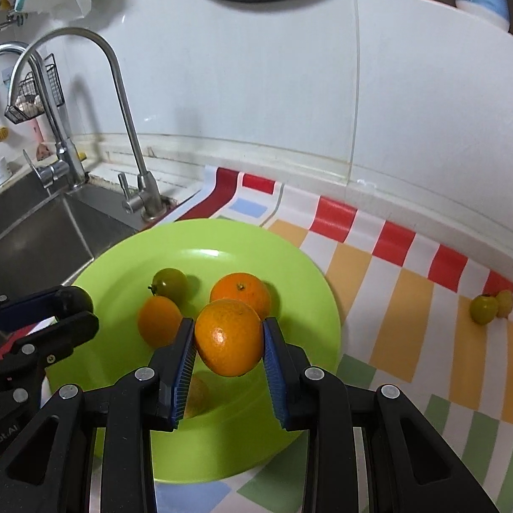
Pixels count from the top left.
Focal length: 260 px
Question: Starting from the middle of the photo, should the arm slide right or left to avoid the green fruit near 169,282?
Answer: right

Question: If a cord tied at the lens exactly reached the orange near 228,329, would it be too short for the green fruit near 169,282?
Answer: yes

